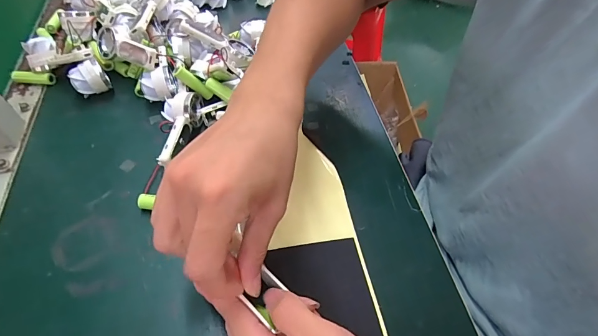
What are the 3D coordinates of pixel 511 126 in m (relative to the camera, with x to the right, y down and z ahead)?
(0.182, -0.036, 0.299)

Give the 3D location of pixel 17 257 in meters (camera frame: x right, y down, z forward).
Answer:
(-0.243, 0.077, 0.301)

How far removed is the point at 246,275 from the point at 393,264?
0.14 metres

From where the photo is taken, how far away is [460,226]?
36.5 centimetres

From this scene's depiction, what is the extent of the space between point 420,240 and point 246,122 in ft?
0.67

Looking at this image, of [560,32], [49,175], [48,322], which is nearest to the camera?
[560,32]

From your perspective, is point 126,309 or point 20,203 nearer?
point 126,309

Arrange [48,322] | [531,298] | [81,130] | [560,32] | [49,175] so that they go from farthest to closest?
1. [81,130]
2. [49,175]
3. [531,298]
4. [48,322]
5. [560,32]

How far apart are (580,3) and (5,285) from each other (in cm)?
46.9

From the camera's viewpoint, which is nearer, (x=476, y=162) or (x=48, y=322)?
(x=48, y=322)

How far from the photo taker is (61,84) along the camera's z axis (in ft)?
1.44

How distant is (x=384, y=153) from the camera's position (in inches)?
15.60

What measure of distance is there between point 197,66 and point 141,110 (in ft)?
0.28

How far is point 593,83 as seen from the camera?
217 millimetres

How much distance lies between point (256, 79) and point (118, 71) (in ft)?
0.94

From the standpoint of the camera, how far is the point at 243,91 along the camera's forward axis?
0.25 m

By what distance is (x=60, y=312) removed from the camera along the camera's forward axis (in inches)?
10.98

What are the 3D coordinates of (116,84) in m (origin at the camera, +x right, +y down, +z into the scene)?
(-0.229, -0.105, 0.437)

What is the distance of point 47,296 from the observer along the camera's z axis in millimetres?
285

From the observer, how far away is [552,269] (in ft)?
0.94

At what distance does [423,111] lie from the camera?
33.41 inches

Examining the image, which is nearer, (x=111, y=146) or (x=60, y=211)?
(x=60, y=211)

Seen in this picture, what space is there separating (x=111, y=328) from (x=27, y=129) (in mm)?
263
